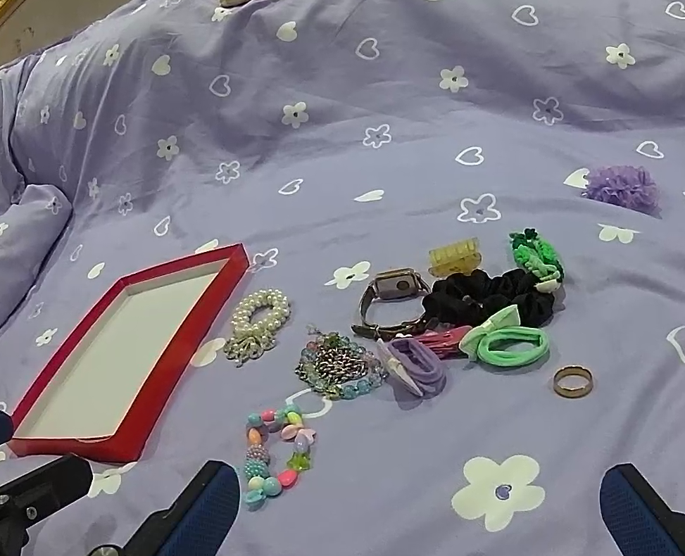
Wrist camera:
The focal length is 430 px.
Q1. What's the distance to the point at column 410, row 167 from the camera position?
A1. 53.9 centimetres.

Q2. Give me the depth of the point at column 623, row 291.
A2. 25.9 centimetres.

Q3. distance camera the point at column 423, row 164
A3. 54.0 centimetres.

Q4. Checking: how far is the point at column 346, row 217 from the point at column 678, row 188?
A4. 38.0 centimetres.

Q5. depth from camera for the point at column 372, row 72
A5. 61.5 centimetres.

Q6. Which is closer: the point at column 469, row 500, the point at column 346, row 217?
A6. The point at column 469, row 500.

Q7. If I'm looking through this camera, how far away is the point at column 678, row 188?
A7. 36.6 centimetres.

